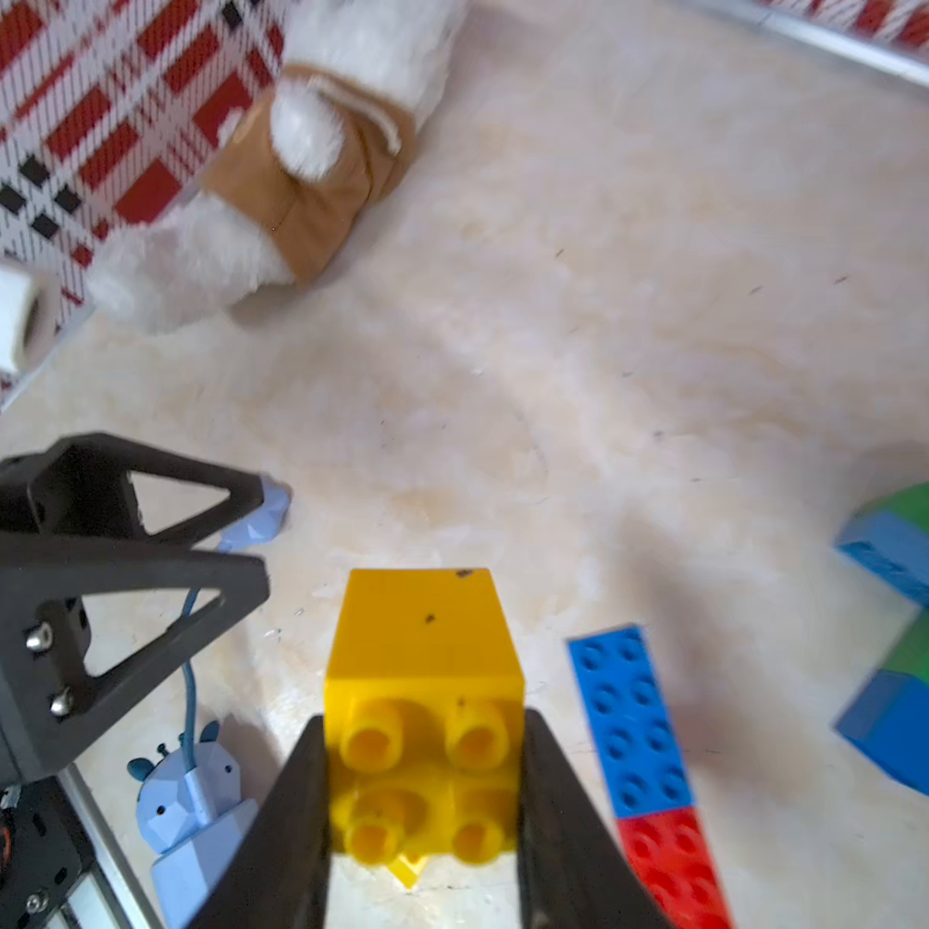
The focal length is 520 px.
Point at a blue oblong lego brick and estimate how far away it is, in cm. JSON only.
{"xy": [634, 737], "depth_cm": 20.7}
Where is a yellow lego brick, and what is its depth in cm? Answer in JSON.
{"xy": [423, 688], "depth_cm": 8.0}
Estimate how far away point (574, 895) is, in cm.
6.2
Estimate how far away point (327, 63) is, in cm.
35.4
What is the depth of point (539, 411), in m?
0.351
